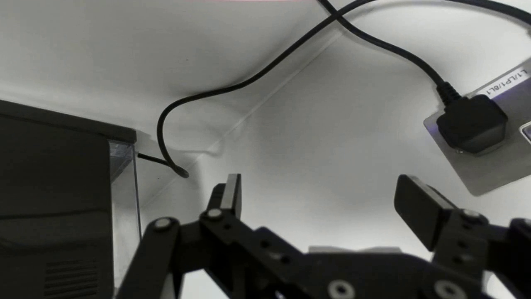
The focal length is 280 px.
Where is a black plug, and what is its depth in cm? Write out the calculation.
Location: (473, 121)
Endpoints: (458, 149), (476, 95)
Span in pixels = √((476 − 458)² + (149 − 95)²) = 57 px
True span ≈ 4.9 cm
Distance from the camera = focal length × true span / span in pixels = 280 × 4.9 / 57 = 24.1 cm
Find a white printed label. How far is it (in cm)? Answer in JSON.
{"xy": [519, 75], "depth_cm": 24.7}
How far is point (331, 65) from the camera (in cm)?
38.1
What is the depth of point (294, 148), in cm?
40.4
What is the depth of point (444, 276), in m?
0.072
